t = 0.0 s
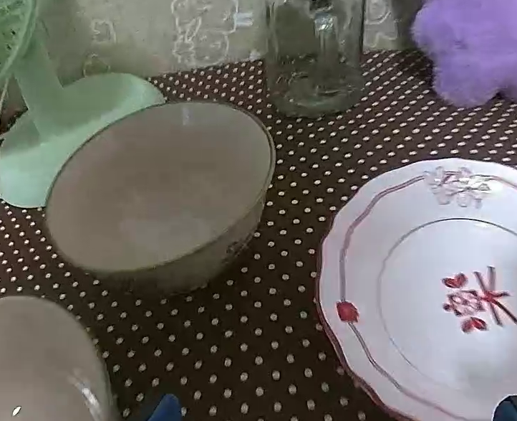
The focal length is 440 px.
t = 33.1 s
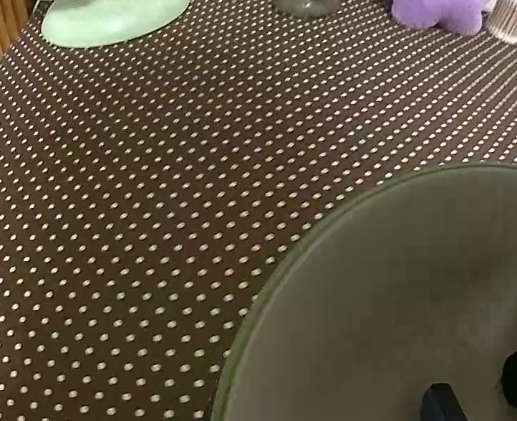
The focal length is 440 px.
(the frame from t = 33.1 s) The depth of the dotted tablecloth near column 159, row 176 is 30.7 centimeters.
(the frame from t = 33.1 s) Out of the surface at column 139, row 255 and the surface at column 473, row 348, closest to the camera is the surface at column 473, row 348.
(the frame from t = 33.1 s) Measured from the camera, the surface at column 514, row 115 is 38.4 centimeters away.
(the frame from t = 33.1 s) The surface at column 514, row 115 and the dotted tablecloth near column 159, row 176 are 34.0 centimeters apart.
